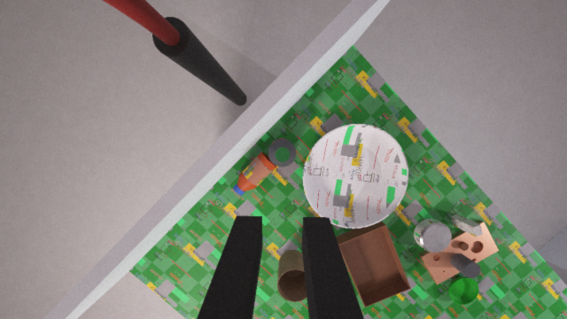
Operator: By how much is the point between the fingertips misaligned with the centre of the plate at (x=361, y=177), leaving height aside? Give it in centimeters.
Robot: 19.9 cm.
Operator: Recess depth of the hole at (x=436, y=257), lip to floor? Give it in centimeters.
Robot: 0.7 cm.
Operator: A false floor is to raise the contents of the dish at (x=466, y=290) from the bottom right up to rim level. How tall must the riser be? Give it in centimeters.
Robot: 1.5 cm.
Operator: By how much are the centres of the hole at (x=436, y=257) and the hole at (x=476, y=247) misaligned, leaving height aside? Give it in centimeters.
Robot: 11.4 cm.
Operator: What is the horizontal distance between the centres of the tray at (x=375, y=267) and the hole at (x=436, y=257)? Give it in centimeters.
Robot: 18.4 cm.
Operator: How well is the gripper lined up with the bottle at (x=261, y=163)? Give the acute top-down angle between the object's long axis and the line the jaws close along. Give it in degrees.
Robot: 46°.
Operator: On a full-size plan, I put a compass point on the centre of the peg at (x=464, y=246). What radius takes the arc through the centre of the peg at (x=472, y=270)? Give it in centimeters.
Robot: 4.6 cm.
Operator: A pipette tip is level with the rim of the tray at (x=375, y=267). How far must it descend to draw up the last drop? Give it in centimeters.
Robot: 3.7 cm.
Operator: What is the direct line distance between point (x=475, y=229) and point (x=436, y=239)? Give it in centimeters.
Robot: 8.7 cm.
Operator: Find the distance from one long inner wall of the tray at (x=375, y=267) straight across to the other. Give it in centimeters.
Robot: 13.0 cm.
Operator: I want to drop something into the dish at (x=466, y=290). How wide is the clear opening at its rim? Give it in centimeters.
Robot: 8.0 cm.
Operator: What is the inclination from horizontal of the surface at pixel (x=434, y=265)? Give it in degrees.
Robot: 1°.
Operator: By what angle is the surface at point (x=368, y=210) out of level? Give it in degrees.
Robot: 24°.
